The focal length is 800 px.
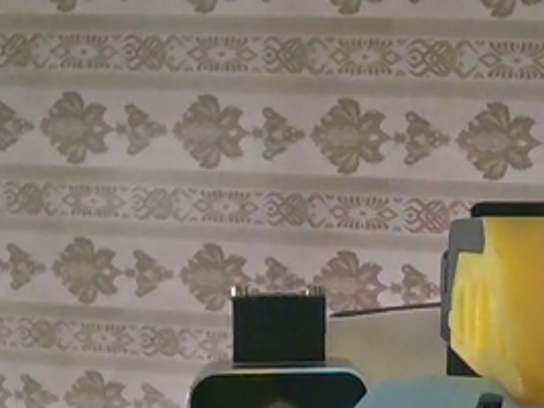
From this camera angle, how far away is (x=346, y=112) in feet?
2.44

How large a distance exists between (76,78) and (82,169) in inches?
3.43

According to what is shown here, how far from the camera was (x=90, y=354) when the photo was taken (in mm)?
862

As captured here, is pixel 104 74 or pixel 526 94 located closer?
pixel 526 94

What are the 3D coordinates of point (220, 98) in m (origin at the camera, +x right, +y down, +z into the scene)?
(-0.045, -0.097, 0.779)

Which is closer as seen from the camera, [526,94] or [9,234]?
[526,94]

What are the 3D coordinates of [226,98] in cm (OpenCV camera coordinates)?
(-3.9, -9.7, 77.8)

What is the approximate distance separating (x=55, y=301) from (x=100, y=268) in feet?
0.21

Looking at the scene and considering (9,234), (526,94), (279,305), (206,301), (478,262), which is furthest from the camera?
(9,234)

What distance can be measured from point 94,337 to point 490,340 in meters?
0.78

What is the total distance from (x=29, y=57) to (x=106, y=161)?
0.12 m

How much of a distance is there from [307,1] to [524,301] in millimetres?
667

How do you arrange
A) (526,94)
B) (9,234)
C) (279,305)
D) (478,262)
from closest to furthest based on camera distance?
(478,262)
(279,305)
(526,94)
(9,234)

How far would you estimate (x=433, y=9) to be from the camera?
70.8 cm

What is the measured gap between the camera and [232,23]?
0.77m

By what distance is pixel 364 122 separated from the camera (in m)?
0.74

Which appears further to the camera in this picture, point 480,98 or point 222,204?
point 222,204

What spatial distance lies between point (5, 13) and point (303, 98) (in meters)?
0.30

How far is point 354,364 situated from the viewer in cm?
18.4

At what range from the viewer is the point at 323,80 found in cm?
74.7

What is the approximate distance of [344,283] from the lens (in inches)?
30.12

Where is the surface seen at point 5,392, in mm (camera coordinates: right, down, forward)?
(-285, 207, 901)

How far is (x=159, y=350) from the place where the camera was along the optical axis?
0.84 meters
